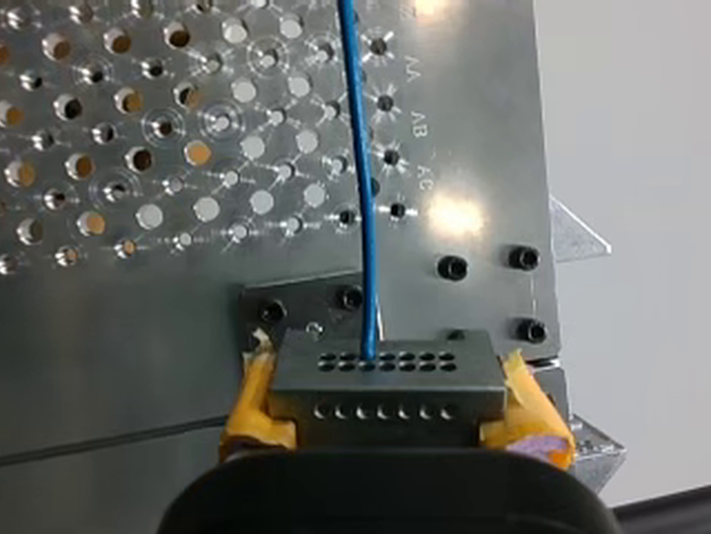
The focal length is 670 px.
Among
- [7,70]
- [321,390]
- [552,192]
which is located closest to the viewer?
[321,390]

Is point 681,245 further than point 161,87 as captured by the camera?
Yes

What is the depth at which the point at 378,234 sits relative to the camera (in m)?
0.258

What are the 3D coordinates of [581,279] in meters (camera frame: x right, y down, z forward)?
(0.100, 0.005, 0.295)

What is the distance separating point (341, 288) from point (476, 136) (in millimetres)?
79

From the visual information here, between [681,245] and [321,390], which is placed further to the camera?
[681,245]

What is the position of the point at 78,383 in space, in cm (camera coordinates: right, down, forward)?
(-10.0, 4.2, 24.6)

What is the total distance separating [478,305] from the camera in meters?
0.267

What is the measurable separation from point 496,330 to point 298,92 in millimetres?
121

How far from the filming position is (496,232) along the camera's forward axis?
0.869ft

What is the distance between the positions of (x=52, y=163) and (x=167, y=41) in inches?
2.30

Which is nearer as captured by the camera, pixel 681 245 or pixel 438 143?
pixel 438 143

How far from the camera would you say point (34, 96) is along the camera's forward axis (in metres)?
0.234

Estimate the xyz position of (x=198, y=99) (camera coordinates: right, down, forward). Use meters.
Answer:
(-0.056, -0.060, 0.242)

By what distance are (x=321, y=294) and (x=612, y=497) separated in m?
0.193

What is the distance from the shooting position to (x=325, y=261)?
0.255m

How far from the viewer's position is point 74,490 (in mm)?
249

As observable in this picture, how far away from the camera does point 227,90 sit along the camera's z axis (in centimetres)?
24.3

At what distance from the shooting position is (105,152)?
239mm

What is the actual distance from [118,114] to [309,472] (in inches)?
7.55

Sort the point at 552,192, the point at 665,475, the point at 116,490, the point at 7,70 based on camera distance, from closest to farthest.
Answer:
the point at 7,70, the point at 116,490, the point at 552,192, the point at 665,475

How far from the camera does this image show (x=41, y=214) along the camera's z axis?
0.781 feet

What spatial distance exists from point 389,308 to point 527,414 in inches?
5.84
